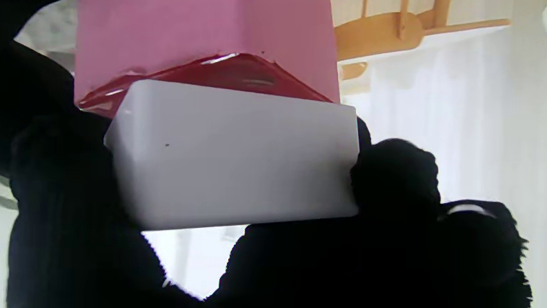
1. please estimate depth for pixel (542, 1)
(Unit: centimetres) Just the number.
36.8
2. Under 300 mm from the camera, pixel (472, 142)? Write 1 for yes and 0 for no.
0
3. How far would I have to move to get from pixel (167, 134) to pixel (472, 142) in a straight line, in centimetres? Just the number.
38.4
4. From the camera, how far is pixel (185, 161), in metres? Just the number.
0.089
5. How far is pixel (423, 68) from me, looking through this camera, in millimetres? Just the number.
438
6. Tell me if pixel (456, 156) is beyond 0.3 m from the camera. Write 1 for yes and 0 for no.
1
